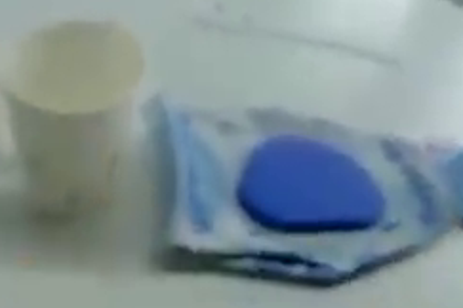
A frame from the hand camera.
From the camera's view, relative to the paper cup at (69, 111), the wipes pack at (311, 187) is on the right.
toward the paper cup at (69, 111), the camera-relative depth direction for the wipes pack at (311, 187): closer
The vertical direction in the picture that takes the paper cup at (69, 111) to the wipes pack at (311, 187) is down.
